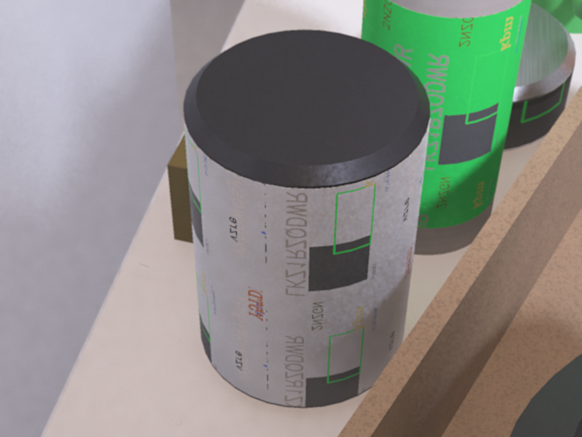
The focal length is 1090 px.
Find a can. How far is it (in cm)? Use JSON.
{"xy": [304, 211], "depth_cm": 30.6}
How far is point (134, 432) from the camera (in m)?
0.37
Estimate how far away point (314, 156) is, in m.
0.30
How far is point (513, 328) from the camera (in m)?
0.40
